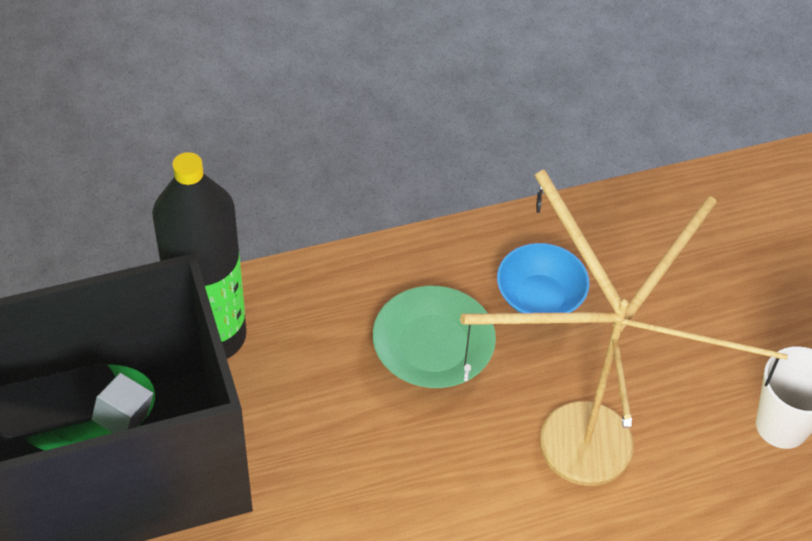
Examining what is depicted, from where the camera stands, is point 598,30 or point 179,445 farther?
point 598,30

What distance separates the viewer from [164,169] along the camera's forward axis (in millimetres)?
2731

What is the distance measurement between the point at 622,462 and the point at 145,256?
1225 mm

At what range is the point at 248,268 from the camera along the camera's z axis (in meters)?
1.80

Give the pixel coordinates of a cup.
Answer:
(792, 392)

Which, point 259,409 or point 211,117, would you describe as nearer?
point 259,409

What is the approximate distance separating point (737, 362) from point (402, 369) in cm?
40.4

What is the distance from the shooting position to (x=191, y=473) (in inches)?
58.99

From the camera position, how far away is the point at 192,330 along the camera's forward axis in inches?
64.36

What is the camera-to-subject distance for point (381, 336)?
1.73 m

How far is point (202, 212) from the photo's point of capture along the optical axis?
152.0cm

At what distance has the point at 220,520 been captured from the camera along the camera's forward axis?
1.60 meters

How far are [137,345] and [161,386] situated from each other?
0.292 feet

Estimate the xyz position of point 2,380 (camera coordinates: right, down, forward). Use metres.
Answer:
(-0.443, 0.121, 1.595)

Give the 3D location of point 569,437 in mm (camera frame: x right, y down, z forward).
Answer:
(187, 191, 1659)

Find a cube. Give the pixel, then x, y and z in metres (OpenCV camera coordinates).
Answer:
(122,405), at (-0.284, 0.135, 1.457)

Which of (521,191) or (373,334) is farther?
(521,191)

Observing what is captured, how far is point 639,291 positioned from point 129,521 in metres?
0.59

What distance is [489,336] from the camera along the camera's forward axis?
5.687ft
